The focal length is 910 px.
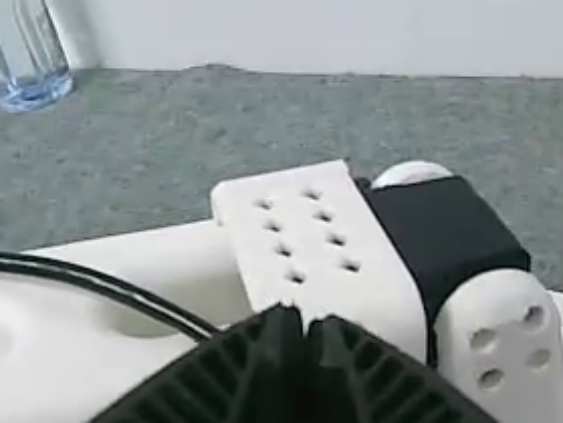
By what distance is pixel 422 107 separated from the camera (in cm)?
59.8

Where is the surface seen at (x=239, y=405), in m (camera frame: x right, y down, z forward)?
(-0.005, 0.023, 0.111)

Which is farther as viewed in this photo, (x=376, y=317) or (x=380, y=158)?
(x=380, y=158)

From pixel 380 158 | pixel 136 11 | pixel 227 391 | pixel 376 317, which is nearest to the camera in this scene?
pixel 227 391

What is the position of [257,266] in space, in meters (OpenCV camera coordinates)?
(-0.005, 0.011, 0.175)

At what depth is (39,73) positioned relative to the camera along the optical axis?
0.710 metres

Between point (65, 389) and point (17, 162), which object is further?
point (17, 162)

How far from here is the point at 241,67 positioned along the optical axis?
700 mm

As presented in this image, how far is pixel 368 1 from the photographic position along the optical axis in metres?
0.627

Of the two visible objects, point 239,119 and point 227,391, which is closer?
point 227,391

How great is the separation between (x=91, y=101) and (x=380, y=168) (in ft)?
0.843

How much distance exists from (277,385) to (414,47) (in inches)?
21.23

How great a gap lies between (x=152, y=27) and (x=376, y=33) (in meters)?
0.182

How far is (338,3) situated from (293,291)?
497 millimetres

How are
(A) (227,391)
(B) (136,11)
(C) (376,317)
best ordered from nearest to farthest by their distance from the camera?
(A) (227,391) → (C) (376,317) → (B) (136,11)

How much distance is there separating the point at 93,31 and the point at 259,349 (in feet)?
2.132

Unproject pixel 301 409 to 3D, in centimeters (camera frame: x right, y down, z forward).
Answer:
(0.3, 2.8, 12.8)

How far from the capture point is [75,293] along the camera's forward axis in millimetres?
198

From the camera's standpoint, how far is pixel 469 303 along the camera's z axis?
0.165m

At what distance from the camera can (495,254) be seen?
0.169 meters

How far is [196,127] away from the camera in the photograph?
63.4cm

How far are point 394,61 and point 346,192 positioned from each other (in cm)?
47.7

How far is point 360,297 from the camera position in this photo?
165mm
